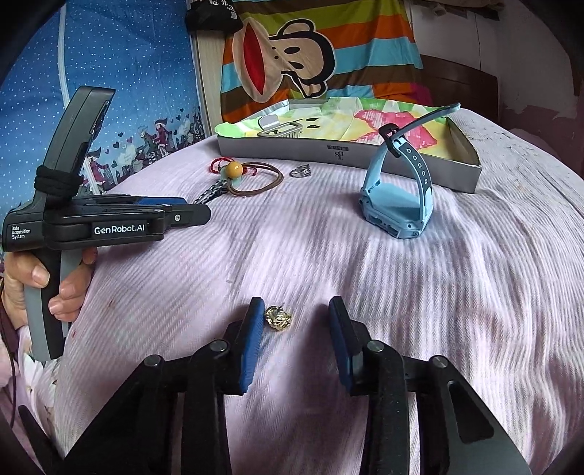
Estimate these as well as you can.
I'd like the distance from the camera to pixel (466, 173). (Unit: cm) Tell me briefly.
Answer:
The camera sees pixel (466, 173) at a depth of 16.9 centimeters.
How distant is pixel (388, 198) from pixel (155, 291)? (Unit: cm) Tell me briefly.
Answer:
The distance from pixel (155, 291) to pixel (388, 198) is 17.0 centimeters.
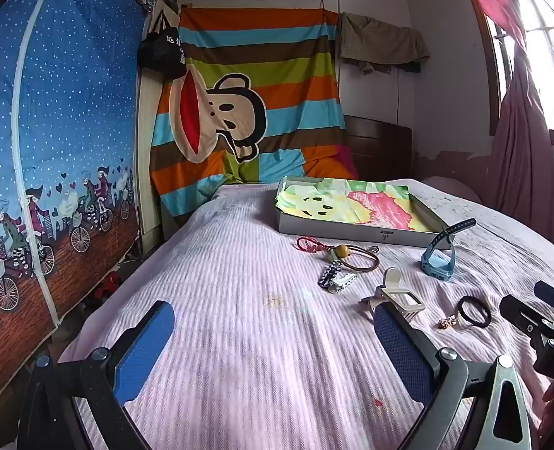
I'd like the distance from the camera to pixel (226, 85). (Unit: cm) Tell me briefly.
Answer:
The camera sees pixel (226, 85) at a depth of 141.5 centimeters.
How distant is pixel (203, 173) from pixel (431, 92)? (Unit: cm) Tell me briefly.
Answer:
The distance from pixel (431, 92) to pixel (203, 173) is 179.5 centimeters.
